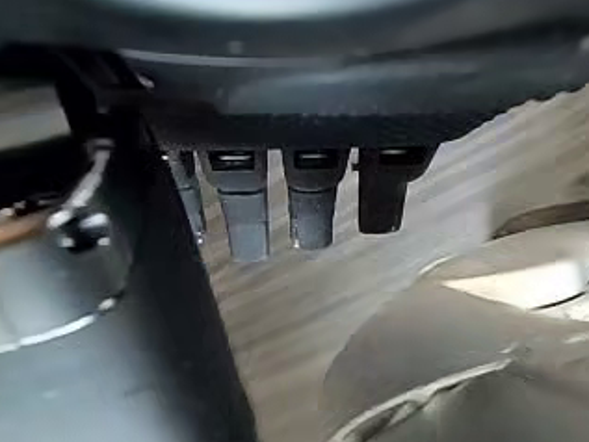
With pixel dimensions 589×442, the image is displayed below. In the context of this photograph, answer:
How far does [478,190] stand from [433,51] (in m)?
0.61

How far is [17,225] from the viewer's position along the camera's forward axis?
0.171 ft

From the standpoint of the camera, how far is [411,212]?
65.9cm

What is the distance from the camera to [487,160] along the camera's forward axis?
0.64 metres

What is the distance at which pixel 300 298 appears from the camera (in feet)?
2.29

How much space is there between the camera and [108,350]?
0.06 meters

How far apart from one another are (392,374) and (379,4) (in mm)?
117

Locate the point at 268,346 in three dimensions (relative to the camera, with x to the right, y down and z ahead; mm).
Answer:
(-34, 163, 713)

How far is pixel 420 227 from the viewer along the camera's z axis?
656mm

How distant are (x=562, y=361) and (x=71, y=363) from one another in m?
0.11

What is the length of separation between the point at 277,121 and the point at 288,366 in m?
0.66

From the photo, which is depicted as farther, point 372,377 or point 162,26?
point 372,377

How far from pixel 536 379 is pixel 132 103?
0.337 ft

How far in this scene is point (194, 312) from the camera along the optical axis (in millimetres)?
68

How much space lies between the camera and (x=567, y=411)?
11.1 cm

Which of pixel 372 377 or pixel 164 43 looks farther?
pixel 372 377

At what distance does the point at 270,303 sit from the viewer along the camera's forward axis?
28.01 inches

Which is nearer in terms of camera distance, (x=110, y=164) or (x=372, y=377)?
(x=110, y=164)

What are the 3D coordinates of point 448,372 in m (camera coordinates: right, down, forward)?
(0.038, 0.037, 0.138)

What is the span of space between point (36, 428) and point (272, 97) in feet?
0.15

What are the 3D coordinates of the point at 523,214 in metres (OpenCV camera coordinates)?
(0.245, -0.005, 0.628)
